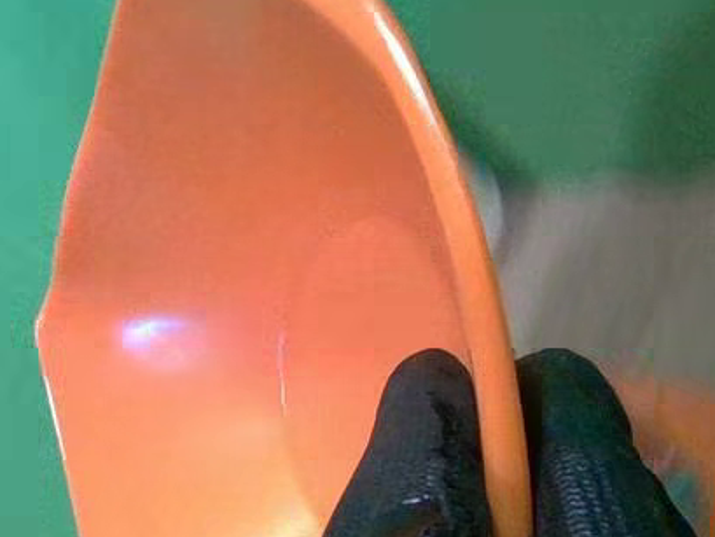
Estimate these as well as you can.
The point at (616, 245) and the point at (123, 462): which is further from the camera? Tell me briefly.

The point at (616, 245) is further.

Please verify whether the lens is less than 9 centimetres from the point at (329, 348).

No.

depth from camera for the point at (576, 450)
Tell me briefly.

The camera is 6.4 centimetres from the point at (576, 450).

What's the depth of the point at (462, 490) in this frame? Tell me briefly.

Roughly 6.3 centimetres from the viewpoint.

distance from the point at (123, 462) to the point at (576, 450)? Tell me briefly.

About 16.8 centimetres, straight-line.

